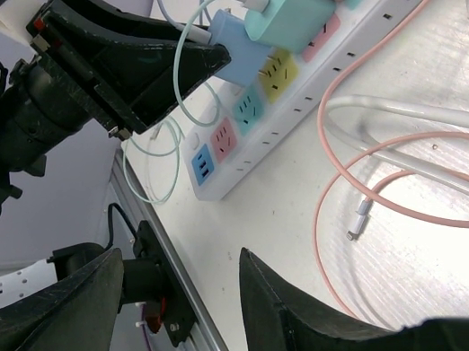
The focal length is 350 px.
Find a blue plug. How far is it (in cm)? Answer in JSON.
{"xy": [234, 55], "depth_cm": 25.8}
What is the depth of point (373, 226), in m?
0.240
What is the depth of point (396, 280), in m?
0.227
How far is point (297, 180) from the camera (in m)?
0.300
